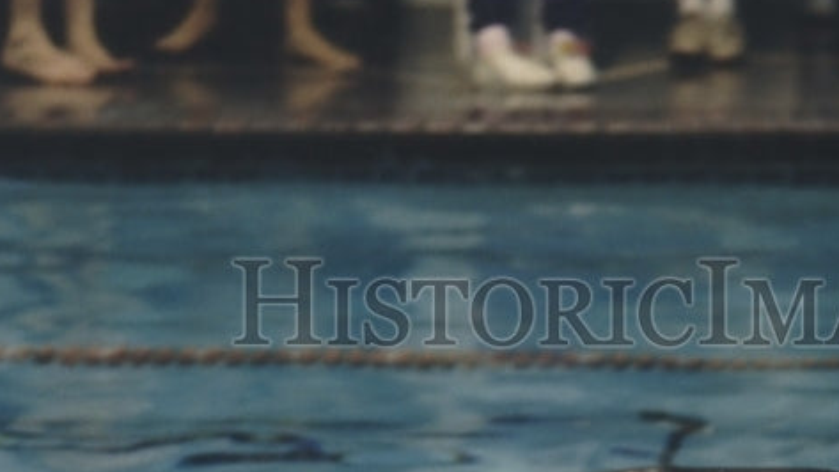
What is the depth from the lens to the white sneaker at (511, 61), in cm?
1737.5
